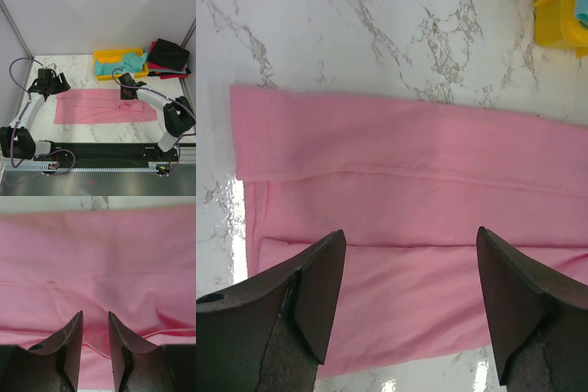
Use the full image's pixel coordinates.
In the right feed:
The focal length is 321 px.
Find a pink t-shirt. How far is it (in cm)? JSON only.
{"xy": [433, 162], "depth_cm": 31.3}
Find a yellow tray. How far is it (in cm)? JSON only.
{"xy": [555, 33], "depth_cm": 31.0}
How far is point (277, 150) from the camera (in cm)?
25.9
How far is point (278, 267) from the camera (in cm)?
9.9
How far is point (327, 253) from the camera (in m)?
0.119
